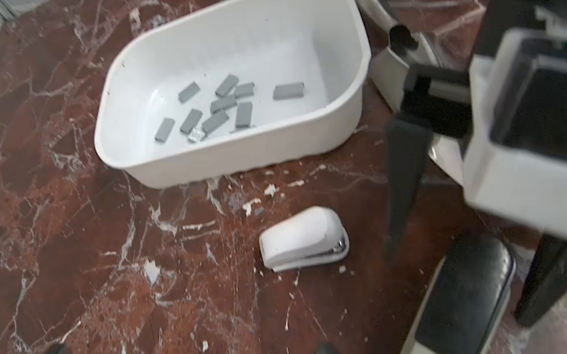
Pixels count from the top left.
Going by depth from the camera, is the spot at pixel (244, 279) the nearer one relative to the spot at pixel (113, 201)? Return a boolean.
true

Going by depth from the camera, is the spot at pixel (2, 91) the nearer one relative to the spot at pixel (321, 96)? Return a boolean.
false

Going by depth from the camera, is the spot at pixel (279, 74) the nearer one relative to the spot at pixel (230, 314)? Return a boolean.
false

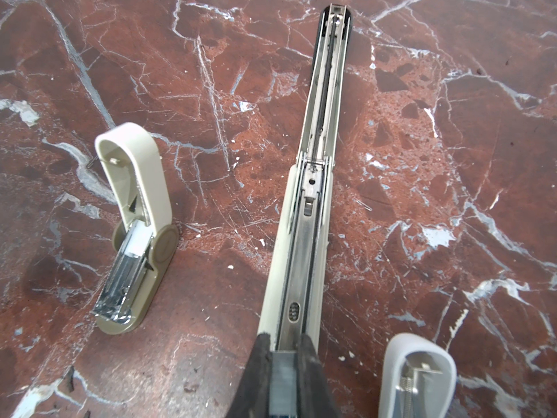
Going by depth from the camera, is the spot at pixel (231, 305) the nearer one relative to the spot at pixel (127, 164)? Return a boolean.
false

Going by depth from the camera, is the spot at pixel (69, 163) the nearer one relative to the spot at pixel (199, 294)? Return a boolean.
false

